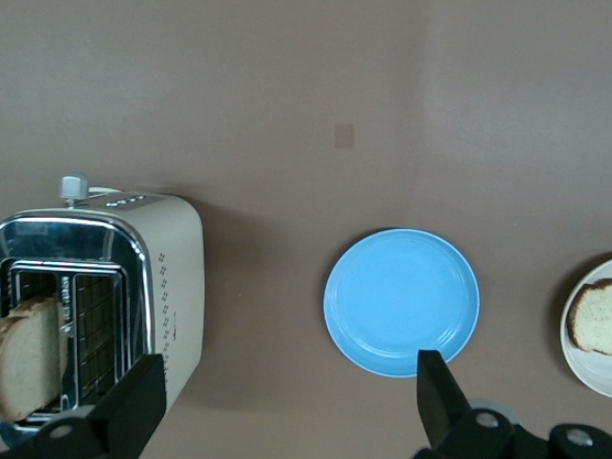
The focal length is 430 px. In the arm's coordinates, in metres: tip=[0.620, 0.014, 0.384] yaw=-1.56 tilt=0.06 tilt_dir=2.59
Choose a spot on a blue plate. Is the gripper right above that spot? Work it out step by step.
Blue plate: pixel (402, 294)
Going straight down, the gripper lands at: (323, 206)
Offset right in the picture: about 0.101 m
Offset up in the picture: about -0.115 m
Picture right, in the arm's axes = (cos(yaw), sin(yaw)) = (cos(-1.56), sin(-1.56)) = (0.011, -1.000)
Picture up, in the arm's axes = (-sin(yaw), cos(yaw)) = (1.000, 0.011)
Move = offset right * picture right + offset up * picture up = 0.101 * (0.011, -1.000) + (-0.115) * (1.000, 0.011) = (-0.114, -0.102) m
Target = tip + move = (0.620, 0.014) + (-0.114, -0.102) = (0.506, -0.088) m
Distance to move = sqrt((-0.114)^2 + (-0.102)^2) = 0.153 m
Lined up (within 0.02 m)? 0.153 >= 0.02, so no
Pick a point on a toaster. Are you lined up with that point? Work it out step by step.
Toaster: pixel (118, 253)
Going straight down, the gripper lands at: (323, 206)
Offset right in the picture: about -0.177 m
Offset up in the picture: about -0.011 m
Picture right, in the arm's axes = (cos(yaw), sin(yaw)) = (cos(-1.56), sin(-1.56)) = (0.011, -1.000)
Picture up, in the arm's axes = (-sin(yaw), cos(yaw)) = (1.000, 0.011)
Move = offset right * picture right + offset up * picture up = -0.177 * (0.011, -1.000) + (-0.011) * (1.000, 0.011) = (-0.013, 0.177) m
Target = tip + move = (0.620, 0.014) + (-0.013, 0.177) = (0.607, 0.191) m
Distance to move = sqrt((-0.013)^2 + 0.177^2) = 0.177 m
Lined up (within 0.02 m)? 0.177 >= 0.02, so no
